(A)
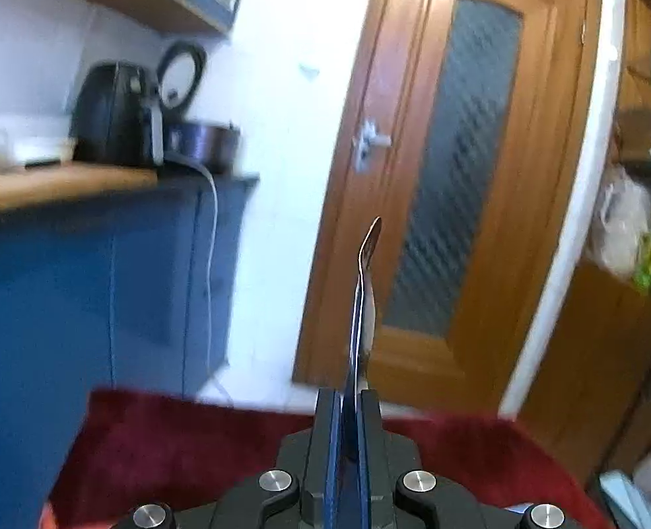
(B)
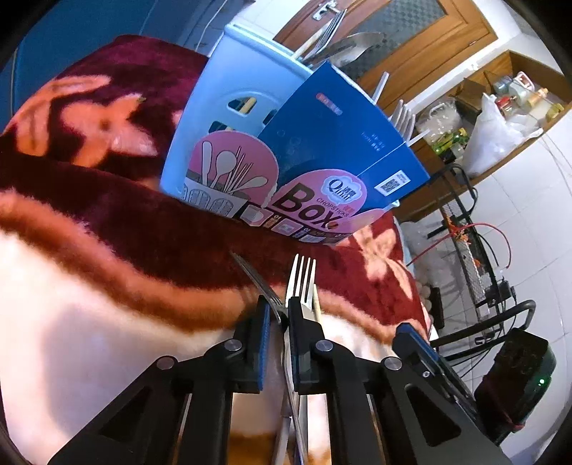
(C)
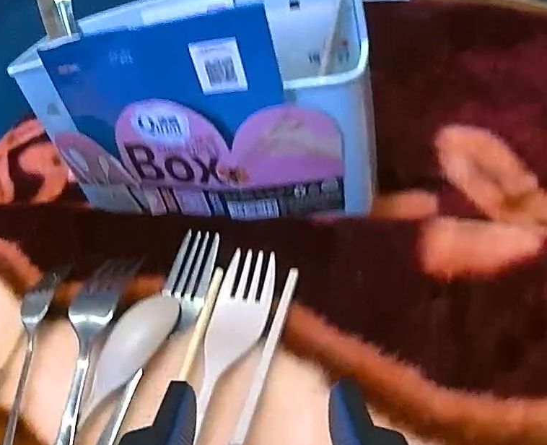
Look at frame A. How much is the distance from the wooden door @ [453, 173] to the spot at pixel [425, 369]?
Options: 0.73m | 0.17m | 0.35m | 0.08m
0.73m
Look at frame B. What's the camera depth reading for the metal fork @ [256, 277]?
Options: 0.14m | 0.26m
0.14m
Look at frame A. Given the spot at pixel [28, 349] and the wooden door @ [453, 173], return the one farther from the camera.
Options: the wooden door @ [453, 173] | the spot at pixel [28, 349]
the wooden door @ [453, 173]
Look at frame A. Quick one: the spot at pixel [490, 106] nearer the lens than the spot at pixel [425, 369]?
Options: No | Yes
Yes
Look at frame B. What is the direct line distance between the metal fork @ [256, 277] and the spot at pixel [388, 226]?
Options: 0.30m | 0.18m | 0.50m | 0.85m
0.30m
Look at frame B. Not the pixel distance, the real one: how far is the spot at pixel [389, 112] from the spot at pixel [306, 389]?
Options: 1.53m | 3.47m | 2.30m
1.53m
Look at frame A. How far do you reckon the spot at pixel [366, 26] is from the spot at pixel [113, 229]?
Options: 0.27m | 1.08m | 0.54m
1.08m
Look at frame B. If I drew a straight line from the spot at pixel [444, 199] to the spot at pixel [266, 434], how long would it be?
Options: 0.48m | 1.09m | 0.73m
0.73m
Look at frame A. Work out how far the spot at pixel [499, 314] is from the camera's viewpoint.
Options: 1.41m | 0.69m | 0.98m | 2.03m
1.41m
